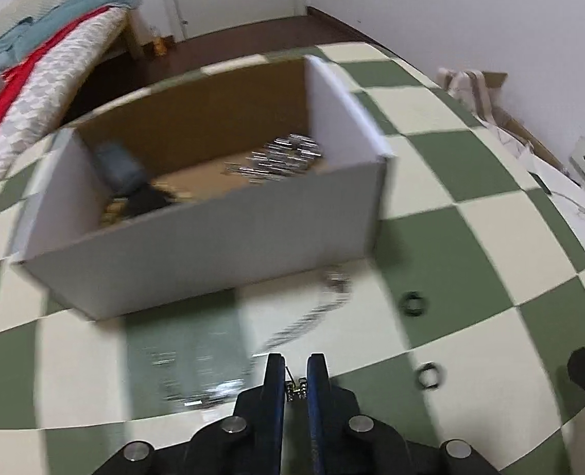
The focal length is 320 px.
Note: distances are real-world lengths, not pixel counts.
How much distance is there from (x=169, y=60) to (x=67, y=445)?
6.522 feet

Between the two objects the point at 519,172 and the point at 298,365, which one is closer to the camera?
the point at 298,365

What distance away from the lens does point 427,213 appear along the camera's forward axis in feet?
0.633

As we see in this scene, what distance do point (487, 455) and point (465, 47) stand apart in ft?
3.631

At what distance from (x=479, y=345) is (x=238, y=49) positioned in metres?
1.833

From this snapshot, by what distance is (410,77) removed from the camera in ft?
1.019

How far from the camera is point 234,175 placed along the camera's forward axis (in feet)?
0.730

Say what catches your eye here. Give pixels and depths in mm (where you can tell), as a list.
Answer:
- box (208, 234): 130 mm
- chain (306, 316)
- green-and-cream checked mat (445, 162): 222 mm

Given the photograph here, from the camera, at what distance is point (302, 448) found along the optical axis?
0.390ft

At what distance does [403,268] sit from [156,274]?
0.432 ft

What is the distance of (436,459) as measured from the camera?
55 mm

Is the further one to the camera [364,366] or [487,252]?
[487,252]

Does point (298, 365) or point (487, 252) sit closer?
point (298, 365)

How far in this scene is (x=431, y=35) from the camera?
0.918 meters

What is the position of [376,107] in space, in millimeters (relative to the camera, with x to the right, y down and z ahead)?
(77, -122, 269)

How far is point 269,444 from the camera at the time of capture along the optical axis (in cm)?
6.4

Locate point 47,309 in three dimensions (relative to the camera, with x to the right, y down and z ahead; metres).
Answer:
(-0.176, 0.044, 0.171)

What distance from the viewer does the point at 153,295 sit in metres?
0.156
